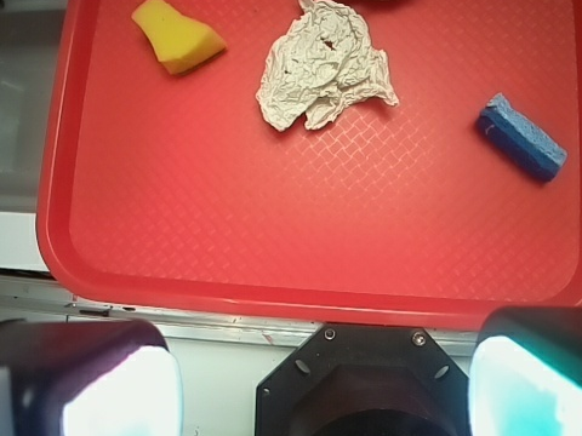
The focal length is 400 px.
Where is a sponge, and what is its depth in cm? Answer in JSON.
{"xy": [508, 130], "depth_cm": 27.0}
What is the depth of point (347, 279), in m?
0.28
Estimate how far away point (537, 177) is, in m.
0.28
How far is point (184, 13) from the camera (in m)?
0.30
